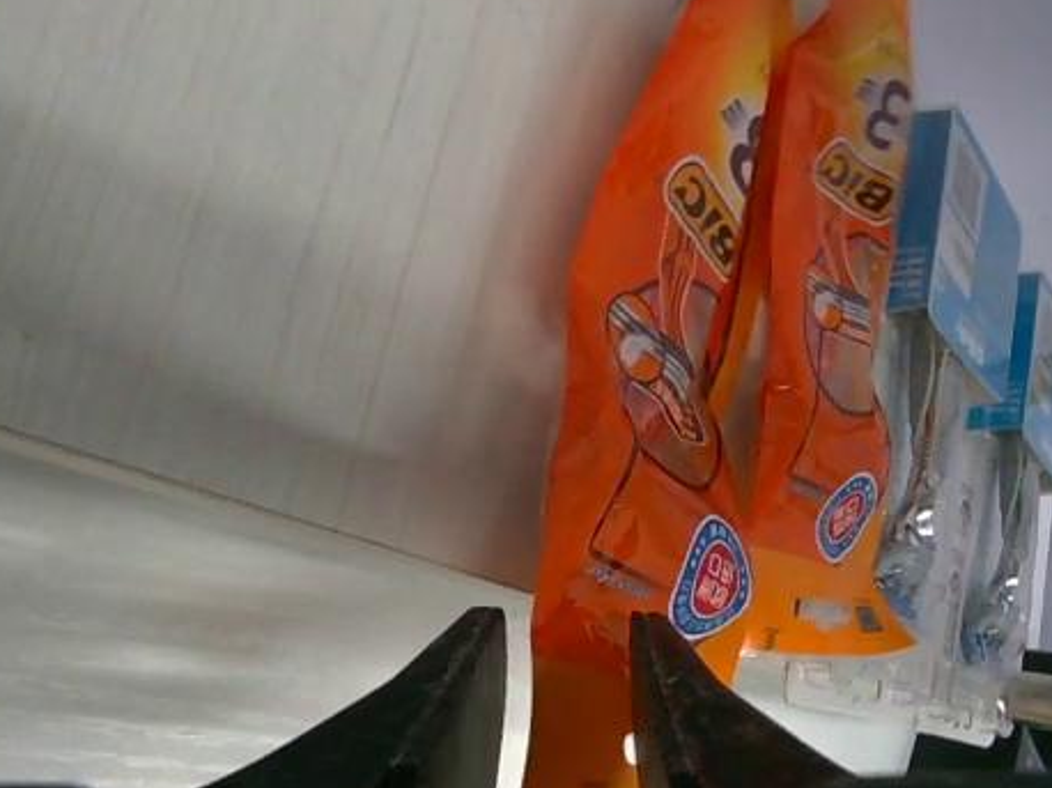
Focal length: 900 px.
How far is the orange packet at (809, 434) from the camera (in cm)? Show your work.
Real size ≈ 15.0 cm
Endpoints: (809, 31), (809, 653)
Apparent size = 653 − 31 = 622 px
Distance from the camera = focal length × real size ÷ apparent size = 900 × 15.0 ÷ 622 = 21.7 cm
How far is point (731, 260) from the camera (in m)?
0.19
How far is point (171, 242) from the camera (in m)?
0.11
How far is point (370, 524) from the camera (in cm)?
14.2
